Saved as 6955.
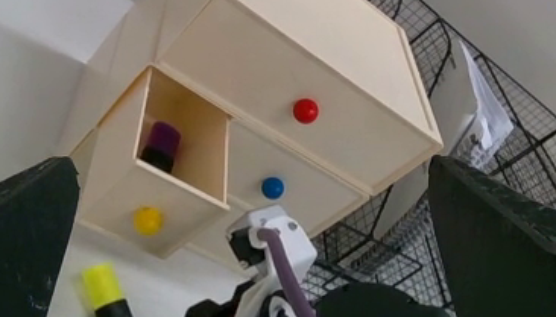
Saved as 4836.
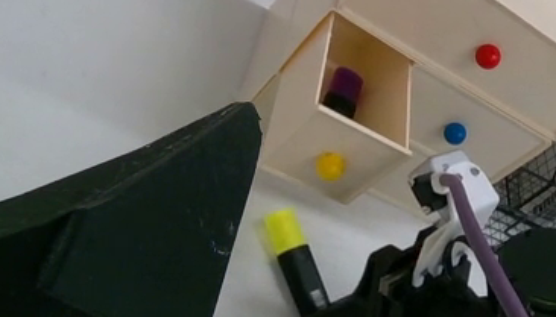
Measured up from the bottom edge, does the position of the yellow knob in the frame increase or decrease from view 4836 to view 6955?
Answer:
decrease
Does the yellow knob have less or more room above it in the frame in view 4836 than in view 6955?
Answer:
less
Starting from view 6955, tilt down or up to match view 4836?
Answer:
down
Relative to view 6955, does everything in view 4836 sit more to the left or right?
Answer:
right
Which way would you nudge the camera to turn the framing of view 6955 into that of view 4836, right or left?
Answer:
left
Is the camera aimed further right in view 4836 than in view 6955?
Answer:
no
